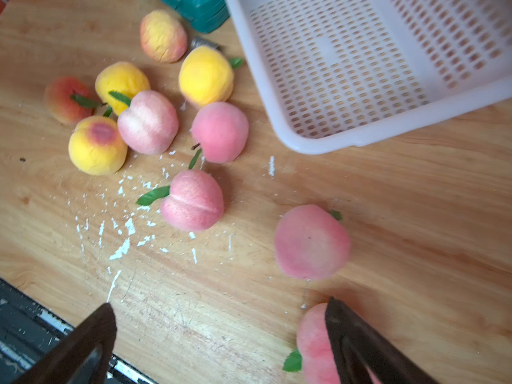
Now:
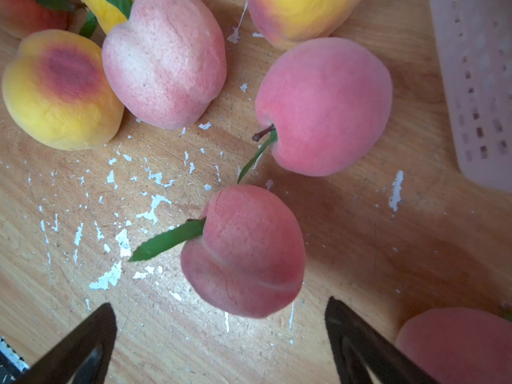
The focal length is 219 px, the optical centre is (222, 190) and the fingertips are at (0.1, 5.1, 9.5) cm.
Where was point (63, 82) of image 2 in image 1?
[99, 137]
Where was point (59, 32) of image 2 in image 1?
[96, 116]
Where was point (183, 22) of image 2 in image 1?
[153, 104]
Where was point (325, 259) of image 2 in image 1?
[243, 208]
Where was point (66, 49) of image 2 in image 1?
[100, 123]
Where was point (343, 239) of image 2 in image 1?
[250, 195]
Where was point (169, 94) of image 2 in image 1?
[150, 135]
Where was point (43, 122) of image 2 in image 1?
[89, 157]
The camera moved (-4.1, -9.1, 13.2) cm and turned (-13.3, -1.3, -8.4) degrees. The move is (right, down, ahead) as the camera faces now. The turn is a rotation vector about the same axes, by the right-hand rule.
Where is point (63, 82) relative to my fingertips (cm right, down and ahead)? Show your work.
Match in image 1: (99, 137)
Lens distortion: small
Without the rotation = (99, 137) rotated by (13.3, 1.3, 8.4) degrees = (107, 61)
Parallax in x = 107 - 63 = 44 px
Pixels from centre = 107 - 222 = -115 px
Depth = (focal length * move right - pixels from centre * move ahead) / parallax = (219 * (-4.1) - (-115) * 13.2) / 44 = (-897.9 - (-1518)) / 44 = 620.1 / 44 = 14.1 cm
Right of the camera ~ -10.3 cm
Down from the camera ~ -6.5 cm
Offset = (right, down, depth) - fingertips = (-10.3, -6.5, 14.1) - (0.1, 5.1, 9.5) = (-10.4, -11.6, 4.6) cm
Is that point where the fingertips would close? no
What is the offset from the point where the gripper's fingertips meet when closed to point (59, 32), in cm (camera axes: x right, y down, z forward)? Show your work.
Match in image 1: (96, 116)
Lens distortion: small
Without the rotation = (96, 116) rotated by (13.3, 1.3, 8.4) degrees = (105, 35)
Parallax in x = 105 - 59 = 46 px
Pixels from centre = 105 - 222 = -117 px
Depth = (focal length * move right - pixels from centre * move ahead) / parallax = (219 * (-4.1) - (-117) * 13.2) / 46 = (-897.9 - (-1544.4)) / 46 = 646.5 / 46 = 14.1 cm
Right of the camera ~ -10.6 cm
Down from the camera ~ -9.5 cm
Offset = (right, down, depth) - fingertips = (-10.6, -9.5, 14.1) - (0.1, 5.1, 9.5) = (-10.7, -14.6, 4.6) cm
Is that point where the fingertips would close? no
